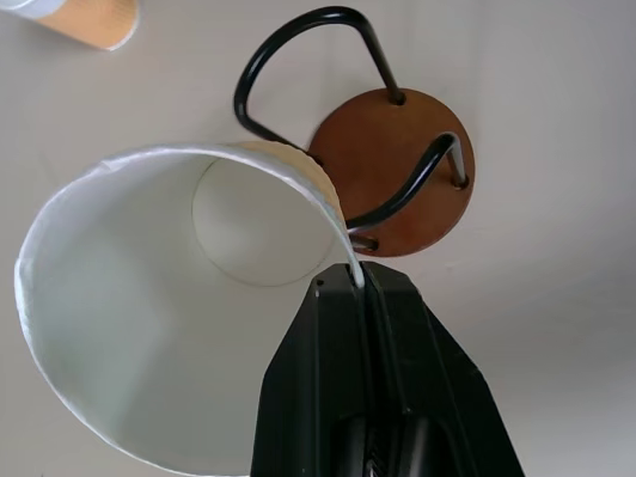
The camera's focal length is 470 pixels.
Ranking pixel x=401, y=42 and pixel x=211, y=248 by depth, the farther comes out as pixel x=401, y=42.
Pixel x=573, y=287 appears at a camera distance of 27.7 cm.
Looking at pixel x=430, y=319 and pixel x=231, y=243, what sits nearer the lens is pixel x=430, y=319.
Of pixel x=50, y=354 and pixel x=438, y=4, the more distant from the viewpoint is pixel x=438, y=4.
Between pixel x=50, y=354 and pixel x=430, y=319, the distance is 7.2 cm.
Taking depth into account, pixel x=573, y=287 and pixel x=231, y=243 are 21.0 cm apart.
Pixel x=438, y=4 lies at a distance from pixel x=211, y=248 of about 22.8 cm.
